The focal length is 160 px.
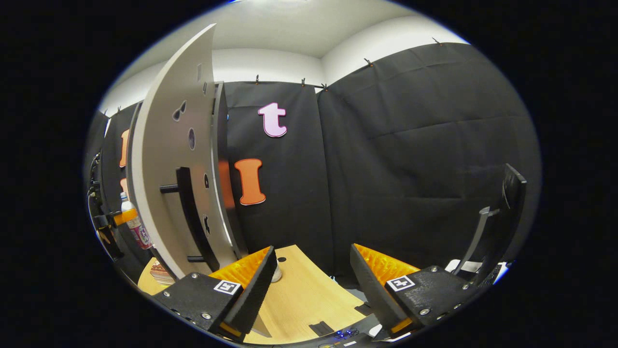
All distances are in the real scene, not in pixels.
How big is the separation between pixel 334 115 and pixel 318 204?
82.9cm

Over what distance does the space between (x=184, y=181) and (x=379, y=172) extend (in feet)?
3.107

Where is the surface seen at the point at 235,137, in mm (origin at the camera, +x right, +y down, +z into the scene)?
(-506, -313, 931)

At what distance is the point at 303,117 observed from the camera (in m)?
1.172

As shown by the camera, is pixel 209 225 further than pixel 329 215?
No

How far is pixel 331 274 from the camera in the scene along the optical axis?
126.9cm

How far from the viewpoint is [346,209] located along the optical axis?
115.3 centimetres

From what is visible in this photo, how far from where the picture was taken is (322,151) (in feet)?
4.066

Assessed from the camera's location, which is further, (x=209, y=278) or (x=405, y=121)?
(x=405, y=121)

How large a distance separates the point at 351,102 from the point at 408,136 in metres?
0.541

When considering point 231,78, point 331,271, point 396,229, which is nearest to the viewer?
point 396,229

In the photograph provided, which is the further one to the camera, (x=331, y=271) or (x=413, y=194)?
(x=331, y=271)

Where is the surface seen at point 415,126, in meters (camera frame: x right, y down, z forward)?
(0.558, -0.306, 0.634)

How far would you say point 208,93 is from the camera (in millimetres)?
320

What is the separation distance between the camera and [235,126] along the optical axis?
927 mm

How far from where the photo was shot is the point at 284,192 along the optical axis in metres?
1.090

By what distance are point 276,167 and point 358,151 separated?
1.930 feet

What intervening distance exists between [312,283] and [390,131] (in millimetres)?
1010

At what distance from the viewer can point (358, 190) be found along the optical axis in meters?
1.043

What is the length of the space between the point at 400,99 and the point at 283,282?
50.14 inches

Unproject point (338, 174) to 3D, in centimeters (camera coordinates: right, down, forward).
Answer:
(22.6, -2.6, 119.7)

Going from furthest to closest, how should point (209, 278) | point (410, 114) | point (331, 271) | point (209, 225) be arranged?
point (331, 271) → point (410, 114) → point (209, 225) → point (209, 278)

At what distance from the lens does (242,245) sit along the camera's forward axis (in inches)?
23.52
